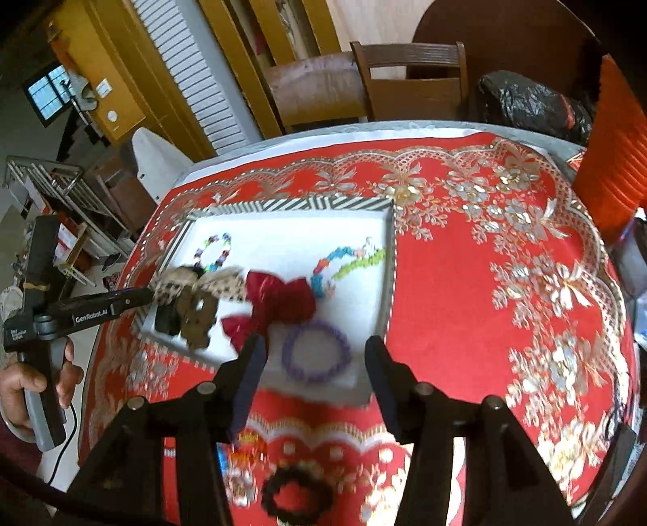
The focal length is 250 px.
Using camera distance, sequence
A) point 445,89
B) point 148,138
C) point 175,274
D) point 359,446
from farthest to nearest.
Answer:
1. point 148,138
2. point 445,89
3. point 175,274
4. point 359,446

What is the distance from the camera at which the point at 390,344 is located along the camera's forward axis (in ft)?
0.741

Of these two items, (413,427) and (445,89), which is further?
(445,89)

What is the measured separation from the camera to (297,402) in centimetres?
21.8

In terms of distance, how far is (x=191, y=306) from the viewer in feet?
0.943

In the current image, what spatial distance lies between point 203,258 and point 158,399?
0.222 m

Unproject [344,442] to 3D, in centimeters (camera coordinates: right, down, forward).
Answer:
(2.9, 15.0, 18.7)

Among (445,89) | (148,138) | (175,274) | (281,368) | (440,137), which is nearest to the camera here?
(281,368)

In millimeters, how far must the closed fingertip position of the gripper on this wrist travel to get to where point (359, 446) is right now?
133

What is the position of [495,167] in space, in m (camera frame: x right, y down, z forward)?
(0.311, -0.185, 0.307)

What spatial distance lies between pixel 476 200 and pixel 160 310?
0.467 metres

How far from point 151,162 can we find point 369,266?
3.121 ft

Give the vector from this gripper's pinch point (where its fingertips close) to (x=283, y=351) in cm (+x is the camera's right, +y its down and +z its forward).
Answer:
(-3.1, 4.1, 11.9)

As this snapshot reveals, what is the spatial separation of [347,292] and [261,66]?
102.5cm

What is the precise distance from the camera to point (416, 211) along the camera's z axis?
0.988 feet

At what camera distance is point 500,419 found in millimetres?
53

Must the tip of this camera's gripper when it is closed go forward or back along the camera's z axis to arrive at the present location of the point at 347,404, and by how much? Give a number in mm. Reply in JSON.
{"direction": "forward", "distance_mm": 71}

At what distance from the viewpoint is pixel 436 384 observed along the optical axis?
0.192m

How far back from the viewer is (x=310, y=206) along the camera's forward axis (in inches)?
12.58

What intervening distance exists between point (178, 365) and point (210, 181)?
41.1 centimetres

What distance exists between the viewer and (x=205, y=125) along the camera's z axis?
0.936m

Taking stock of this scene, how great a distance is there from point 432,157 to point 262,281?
0.346 metres

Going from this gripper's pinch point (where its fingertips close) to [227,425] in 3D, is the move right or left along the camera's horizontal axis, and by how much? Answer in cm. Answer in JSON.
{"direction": "left", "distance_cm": 2.9}

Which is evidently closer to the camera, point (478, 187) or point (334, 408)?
point (334, 408)

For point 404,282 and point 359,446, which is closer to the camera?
point 359,446

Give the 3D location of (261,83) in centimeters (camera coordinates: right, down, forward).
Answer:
(-21.1, -78.7, 77.0)

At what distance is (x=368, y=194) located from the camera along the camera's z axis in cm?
34.0
